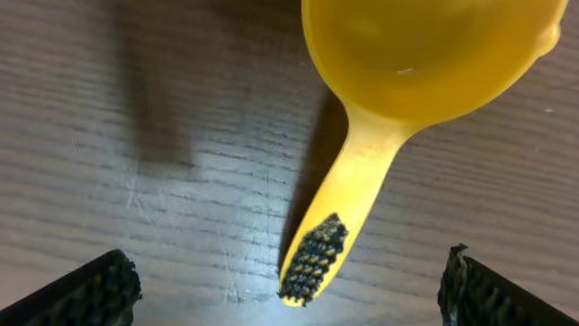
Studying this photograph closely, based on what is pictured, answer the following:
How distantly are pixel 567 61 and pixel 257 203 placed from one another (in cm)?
12.2

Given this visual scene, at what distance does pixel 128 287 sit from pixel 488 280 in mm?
90

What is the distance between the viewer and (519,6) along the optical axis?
96mm

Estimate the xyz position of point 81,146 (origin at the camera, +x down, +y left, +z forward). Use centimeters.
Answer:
(-0.6, 7.0, 12.4)

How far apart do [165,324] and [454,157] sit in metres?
0.136

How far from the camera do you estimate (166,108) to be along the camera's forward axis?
0.121 m

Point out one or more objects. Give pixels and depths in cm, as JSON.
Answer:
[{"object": "yellow scoop", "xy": [431, 41], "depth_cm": 11.7}]

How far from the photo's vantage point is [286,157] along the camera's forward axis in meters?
0.132

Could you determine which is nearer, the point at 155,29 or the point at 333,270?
the point at 155,29

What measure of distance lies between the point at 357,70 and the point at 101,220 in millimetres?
105

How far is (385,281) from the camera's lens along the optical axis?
15.8cm

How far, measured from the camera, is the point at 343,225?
0.124 m

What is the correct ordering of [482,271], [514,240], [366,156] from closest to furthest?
[482,271] < [366,156] < [514,240]

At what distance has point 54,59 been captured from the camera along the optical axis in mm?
112

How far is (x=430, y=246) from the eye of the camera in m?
0.153

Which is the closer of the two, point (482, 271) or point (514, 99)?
point (482, 271)

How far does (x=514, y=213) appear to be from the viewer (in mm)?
150

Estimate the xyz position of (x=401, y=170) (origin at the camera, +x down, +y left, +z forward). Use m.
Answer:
(0.003, -0.042, 0.138)
